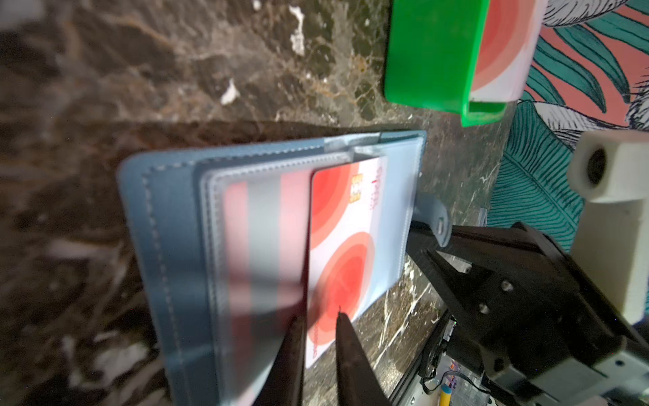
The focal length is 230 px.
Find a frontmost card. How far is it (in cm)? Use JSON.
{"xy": [348, 186], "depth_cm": 9.5}
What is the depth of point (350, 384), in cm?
6.2
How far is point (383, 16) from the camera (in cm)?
10.0
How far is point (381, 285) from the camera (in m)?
0.147
